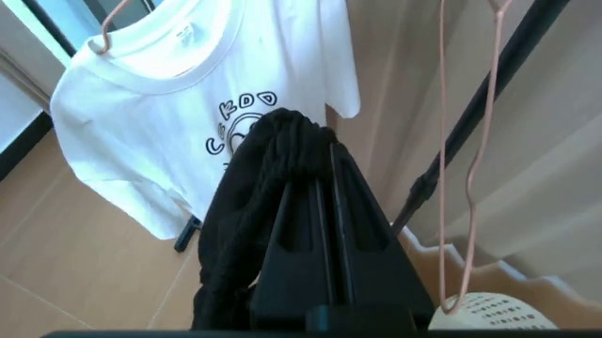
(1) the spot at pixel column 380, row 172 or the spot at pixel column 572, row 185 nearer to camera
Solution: the spot at pixel column 572, row 185
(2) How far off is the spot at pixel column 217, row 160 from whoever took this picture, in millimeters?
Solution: approx. 557 millimeters
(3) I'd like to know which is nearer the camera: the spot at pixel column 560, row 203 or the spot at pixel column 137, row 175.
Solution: the spot at pixel column 137, row 175
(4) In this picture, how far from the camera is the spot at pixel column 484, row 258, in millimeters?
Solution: approx. 1124 millimeters
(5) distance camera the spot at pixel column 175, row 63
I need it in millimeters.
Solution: approx. 395 millimeters
